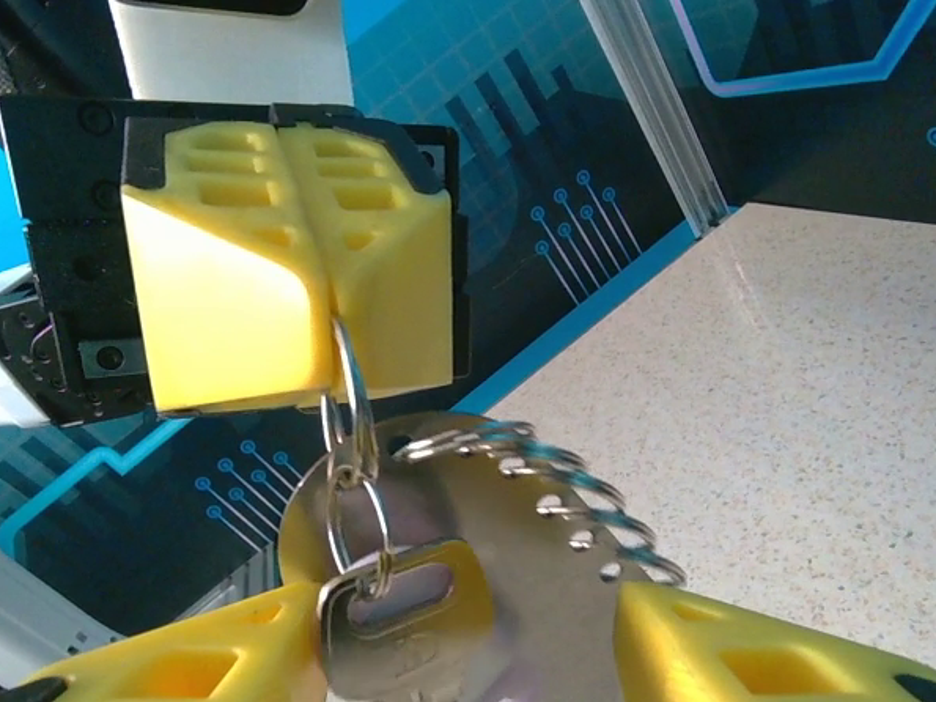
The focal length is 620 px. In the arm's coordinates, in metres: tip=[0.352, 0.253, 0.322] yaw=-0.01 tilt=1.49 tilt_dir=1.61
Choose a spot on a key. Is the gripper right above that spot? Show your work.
Key: at (400, 649)
Going straight down, the gripper lands at: (472, 612)
Gap right in the picture ≈ -0.011 m
Gap up in the picture ≈ -0.004 m
Picture right, in the arm's axes = (cos(yaw), sin(yaw)) = (cos(-0.01), sin(-0.01)) = (1.000, -0.010)
Picture up, in the arm's axes = (-sin(yaw), cos(yaw)) = (0.010, 1.000)
Move = gap right × picture right + gap up × picture up = -0.011 × (1.000, -0.010) + (-0.004) × (0.010, 1.000) = (-0.011, -0.004) m
Target = tip + move = (0.352, 0.253) + (-0.011, -0.004) = (0.341, 0.249) m
Length of the move = √((-0.011)² + (-0.004)²) = 0.012 m
Lined up (within 0.02 m)? 0.012 < 0.02, so yes
